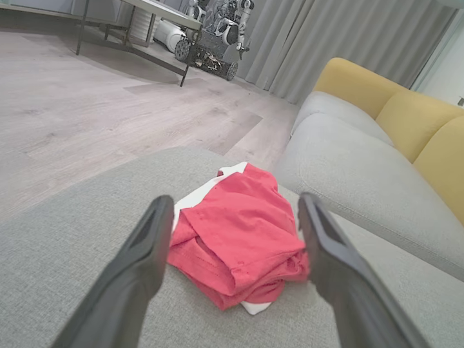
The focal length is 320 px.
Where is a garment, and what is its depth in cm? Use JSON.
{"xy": [237, 247], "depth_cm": 29.3}
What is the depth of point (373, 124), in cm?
216.6
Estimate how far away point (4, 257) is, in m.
0.251
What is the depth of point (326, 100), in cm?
228.5
